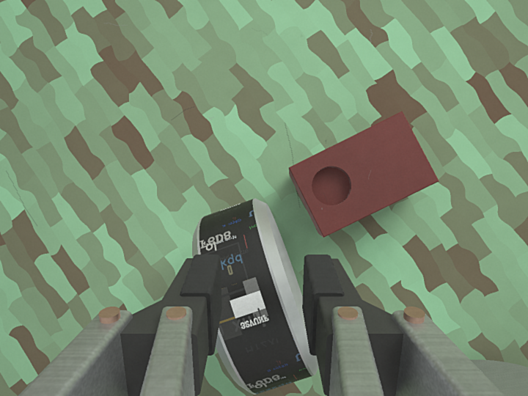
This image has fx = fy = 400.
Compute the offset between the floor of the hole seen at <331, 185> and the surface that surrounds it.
about 0.5 centimeters
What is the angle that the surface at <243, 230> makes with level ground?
about 43°
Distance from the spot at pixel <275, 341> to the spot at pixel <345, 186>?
about 8.5 centimeters
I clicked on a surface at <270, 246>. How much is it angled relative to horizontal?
about 53°
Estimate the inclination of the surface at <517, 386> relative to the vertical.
about 0°
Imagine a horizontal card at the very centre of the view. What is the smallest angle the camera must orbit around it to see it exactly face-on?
about 5°
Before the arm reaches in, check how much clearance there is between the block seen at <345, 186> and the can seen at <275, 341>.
about 1.7 centimeters
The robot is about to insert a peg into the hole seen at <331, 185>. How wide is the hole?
about 1.9 centimeters
